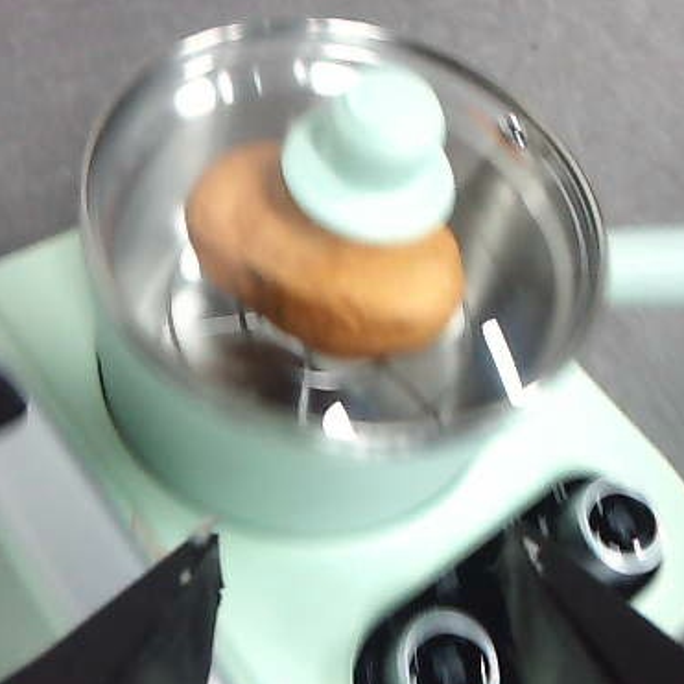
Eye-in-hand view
Suppose the fingertips of the gripper sit at the origin. Along the camera axes, x right, y down, z forward, where is the lid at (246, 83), in mm? [-41, -120, 159]
In mm, what are the coordinates of the orange-brown oval potato in a camera-aligned frame (x right, y down, z forward) whose origin is the gripper's fingertip point? [-4, -46, 124]
